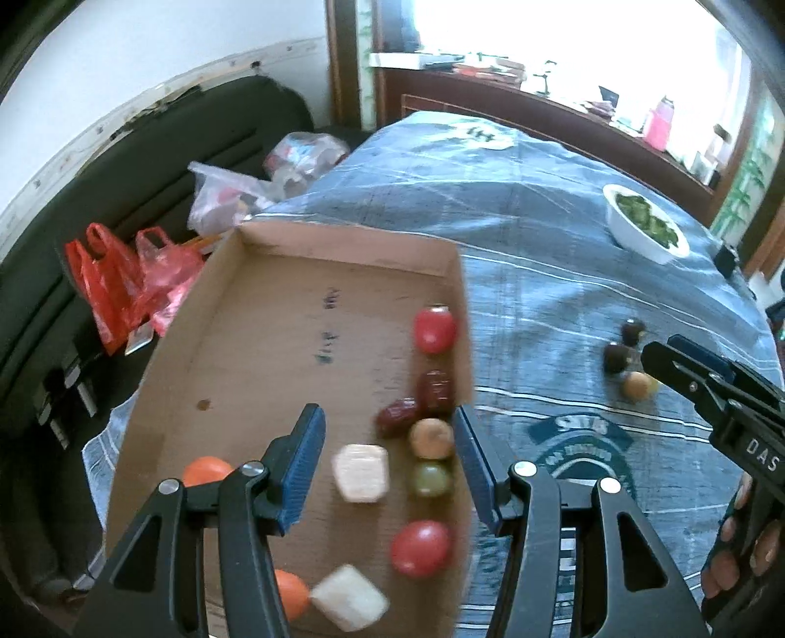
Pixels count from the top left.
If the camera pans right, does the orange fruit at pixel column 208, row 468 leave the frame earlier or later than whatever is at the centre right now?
earlier
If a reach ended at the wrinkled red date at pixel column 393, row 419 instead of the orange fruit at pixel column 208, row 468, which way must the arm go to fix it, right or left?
left
